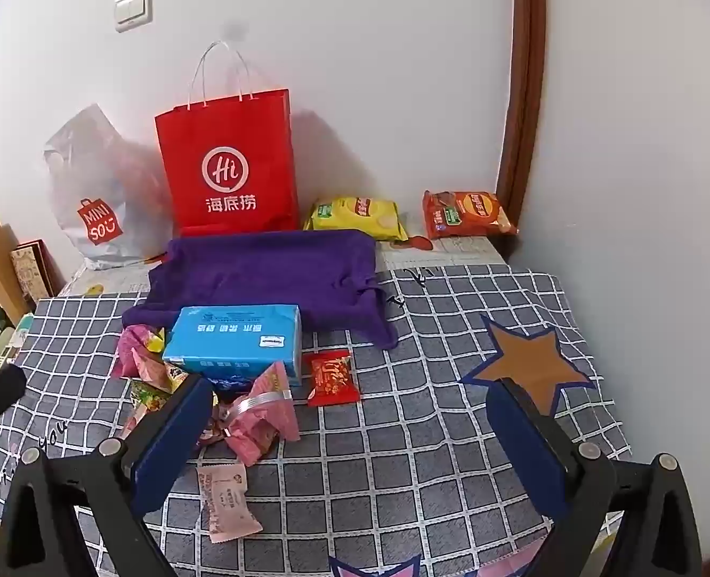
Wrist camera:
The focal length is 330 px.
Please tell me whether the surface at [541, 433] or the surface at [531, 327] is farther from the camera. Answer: The surface at [531, 327]
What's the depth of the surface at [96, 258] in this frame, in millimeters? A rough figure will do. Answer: 520 millimetres
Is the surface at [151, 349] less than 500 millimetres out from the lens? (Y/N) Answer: Y
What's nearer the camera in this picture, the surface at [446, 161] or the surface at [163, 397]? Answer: The surface at [163, 397]
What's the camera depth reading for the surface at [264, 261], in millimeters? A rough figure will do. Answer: 547 millimetres
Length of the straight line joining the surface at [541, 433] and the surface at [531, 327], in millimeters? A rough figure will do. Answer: 422 millimetres
